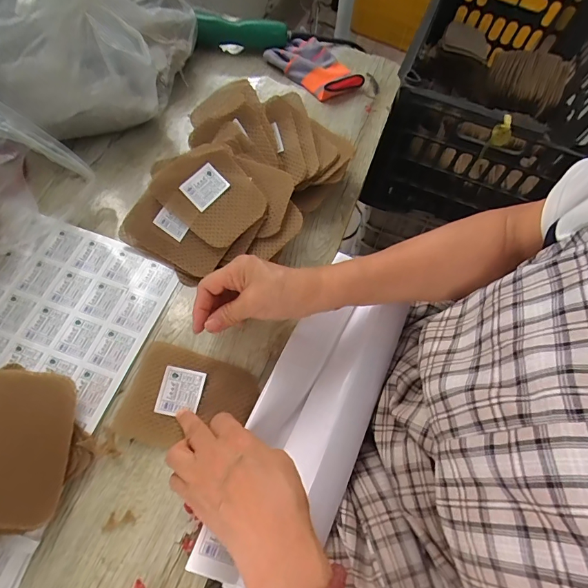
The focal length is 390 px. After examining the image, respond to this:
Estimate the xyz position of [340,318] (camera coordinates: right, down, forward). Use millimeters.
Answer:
(49, 25, 412)

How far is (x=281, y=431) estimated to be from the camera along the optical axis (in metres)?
0.389

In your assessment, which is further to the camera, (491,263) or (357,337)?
(357,337)

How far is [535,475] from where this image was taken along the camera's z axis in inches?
7.74

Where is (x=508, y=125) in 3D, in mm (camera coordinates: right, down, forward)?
(301, -238, 542)

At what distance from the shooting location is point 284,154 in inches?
18.87

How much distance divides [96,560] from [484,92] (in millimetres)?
993

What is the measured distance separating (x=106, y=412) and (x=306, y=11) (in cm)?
179.2

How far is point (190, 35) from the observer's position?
58.7 cm

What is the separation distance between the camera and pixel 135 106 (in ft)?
1.700

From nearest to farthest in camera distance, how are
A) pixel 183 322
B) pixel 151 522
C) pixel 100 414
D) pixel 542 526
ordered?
1. pixel 542 526
2. pixel 151 522
3. pixel 100 414
4. pixel 183 322

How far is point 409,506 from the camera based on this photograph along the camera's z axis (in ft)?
1.128

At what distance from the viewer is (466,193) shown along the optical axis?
2.278ft

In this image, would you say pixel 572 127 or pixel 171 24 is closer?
pixel 171 24

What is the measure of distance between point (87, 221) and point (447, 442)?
0.463 metres

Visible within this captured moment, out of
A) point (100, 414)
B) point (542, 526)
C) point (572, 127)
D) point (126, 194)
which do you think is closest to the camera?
point (542, 526)

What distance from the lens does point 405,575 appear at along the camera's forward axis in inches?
13.35

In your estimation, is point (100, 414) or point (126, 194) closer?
point (100, 414)

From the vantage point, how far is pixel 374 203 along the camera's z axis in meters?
0.799

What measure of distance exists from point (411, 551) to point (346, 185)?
0.406 metres

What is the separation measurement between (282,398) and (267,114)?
1.090 ft

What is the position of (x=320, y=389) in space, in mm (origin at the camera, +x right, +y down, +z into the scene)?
(28, 98, 410)

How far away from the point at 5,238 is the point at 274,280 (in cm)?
31.6
